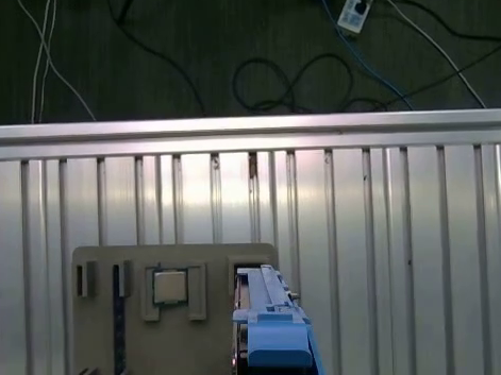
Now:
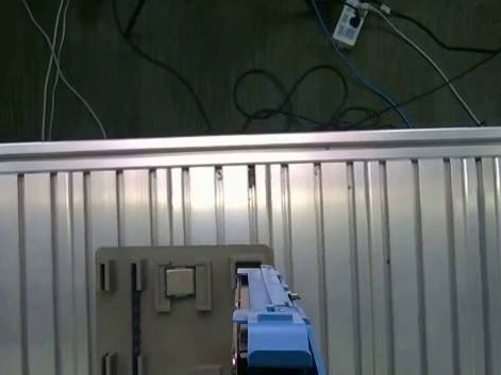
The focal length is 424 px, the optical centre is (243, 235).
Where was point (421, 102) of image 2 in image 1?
[431, 93]
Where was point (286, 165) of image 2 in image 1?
[293, 152]
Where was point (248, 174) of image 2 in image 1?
[249, 163]
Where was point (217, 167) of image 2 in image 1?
[213, 154]
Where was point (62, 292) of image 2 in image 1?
[34, 298]
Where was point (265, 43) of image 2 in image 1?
[266, 30]
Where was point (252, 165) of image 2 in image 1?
[254, 152]
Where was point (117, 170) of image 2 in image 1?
[98, 157]
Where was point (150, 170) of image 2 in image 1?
[136, 158]
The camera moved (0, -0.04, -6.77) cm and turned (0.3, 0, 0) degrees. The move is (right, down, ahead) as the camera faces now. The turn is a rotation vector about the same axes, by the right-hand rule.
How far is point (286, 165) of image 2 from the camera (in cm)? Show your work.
Match in image 1: (293, 152)
Lens distortion: small
With the camera's turn undone = (293, 152) rotated by (-0.3, 0, 0) degrees = (293, 154)
Disparity in y = 154 - 165 = -11 px
Pixels from centre = 154 - 235 = -81 px
Depth = (focal length * move down - pixels from centre * move ahead) / disparity = (424 * (-0.04) - (-81) * (-6.77)) / (-11) = (-16.96 - 548.37) / (-11) = -565.33 / (-11) = 51.4 cm
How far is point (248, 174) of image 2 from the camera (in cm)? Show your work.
Match in image 1: (249, 163)
Lens distortion: small
With the camera's turn undone = (249, 163) rotated by (-0.3, 0, 0) degrees = (249, 165)
Disparity in y = 165 - 174 = -9 px, too small to triangulate
Estimated depth ≈ 51.6 cm
